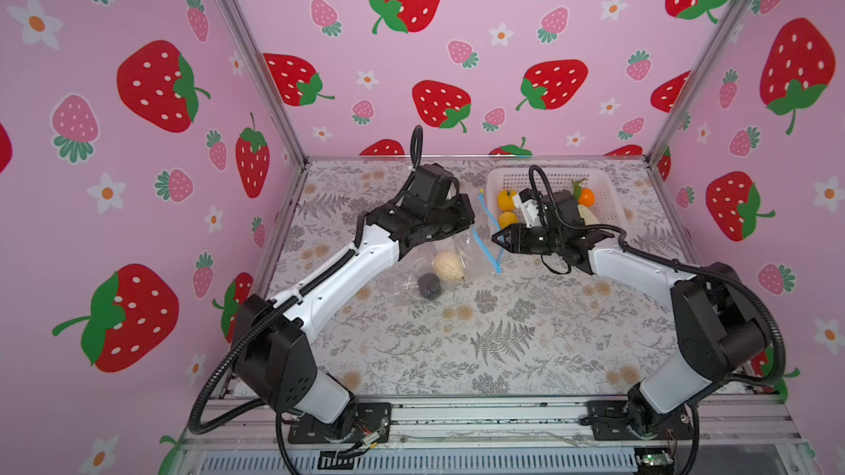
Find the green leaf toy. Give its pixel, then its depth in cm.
(578, 190), 106.7 cm
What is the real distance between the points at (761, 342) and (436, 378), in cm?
59.7
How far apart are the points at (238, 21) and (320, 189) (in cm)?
49.5
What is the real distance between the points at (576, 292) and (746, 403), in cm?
40.4
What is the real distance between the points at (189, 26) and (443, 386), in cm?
93.3
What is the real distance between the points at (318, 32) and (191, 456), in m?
0.965
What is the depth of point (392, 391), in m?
0.797
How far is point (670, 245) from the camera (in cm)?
102.7
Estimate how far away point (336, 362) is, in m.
0.836
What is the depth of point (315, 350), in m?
0.859
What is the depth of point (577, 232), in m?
0.730
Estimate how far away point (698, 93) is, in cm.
104.8
